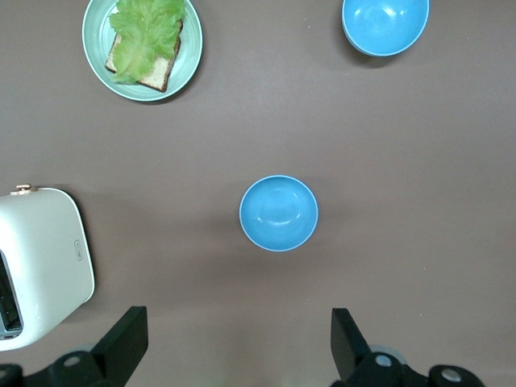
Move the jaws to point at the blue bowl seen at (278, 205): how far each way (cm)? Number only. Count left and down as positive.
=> (-4.2, -1.0)
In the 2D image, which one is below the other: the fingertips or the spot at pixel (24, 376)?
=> the spot at pixel (24, 376)
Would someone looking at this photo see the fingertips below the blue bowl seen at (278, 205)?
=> yes
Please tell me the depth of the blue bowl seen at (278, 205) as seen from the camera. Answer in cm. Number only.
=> 57.0
